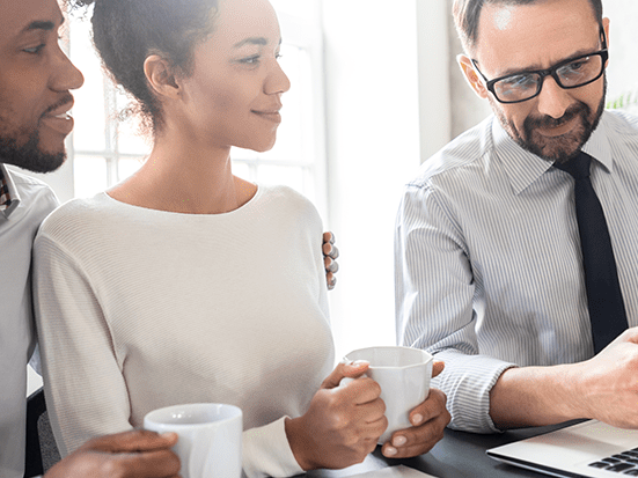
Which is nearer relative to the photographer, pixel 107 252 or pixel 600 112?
pixel 107 252

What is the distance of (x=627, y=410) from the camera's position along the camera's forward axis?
682 millimetres

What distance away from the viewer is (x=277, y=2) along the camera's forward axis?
1171 millimetres

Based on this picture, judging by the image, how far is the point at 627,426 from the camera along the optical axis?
698mm

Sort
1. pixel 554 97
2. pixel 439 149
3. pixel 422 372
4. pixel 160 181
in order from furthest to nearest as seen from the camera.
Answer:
1. pixel 439 149
2. pixel 554 97
3. pixel 160 181
4. pixel 422 372

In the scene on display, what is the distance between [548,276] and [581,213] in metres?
0.11

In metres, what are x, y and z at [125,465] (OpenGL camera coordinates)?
(-0.14, -0.17, -0.55)

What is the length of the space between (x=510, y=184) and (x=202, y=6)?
1.79ft

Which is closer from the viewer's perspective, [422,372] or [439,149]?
[422,372]

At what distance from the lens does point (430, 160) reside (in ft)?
3.88

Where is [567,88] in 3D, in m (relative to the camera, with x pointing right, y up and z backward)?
(0.36, 0.22, -1.01)

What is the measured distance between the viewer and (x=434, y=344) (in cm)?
102

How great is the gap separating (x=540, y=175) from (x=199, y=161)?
537 millimetres

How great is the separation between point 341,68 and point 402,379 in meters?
0.70

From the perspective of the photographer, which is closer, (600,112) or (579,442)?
(579,442)

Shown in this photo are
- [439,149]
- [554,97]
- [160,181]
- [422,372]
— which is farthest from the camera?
[439,149]

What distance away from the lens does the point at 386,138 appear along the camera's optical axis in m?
1.23

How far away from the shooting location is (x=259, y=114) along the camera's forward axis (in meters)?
0.85

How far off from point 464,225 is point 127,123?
20.2 inches

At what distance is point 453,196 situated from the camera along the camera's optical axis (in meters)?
1.12

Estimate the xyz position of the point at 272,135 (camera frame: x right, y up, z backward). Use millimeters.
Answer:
(-53, 121, -863)

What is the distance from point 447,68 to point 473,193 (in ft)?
0.75

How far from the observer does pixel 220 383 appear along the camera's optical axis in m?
0.81
